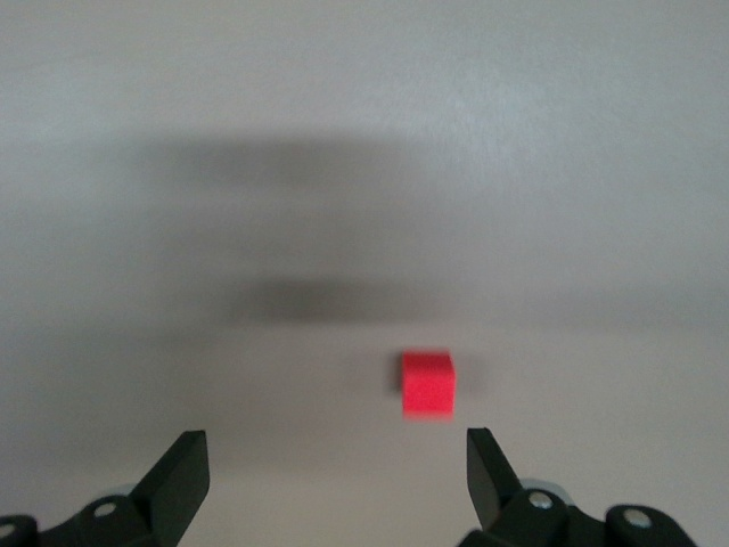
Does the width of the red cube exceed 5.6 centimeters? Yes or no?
No.
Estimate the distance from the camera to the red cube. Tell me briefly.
Maybe 30.1 centimeters.
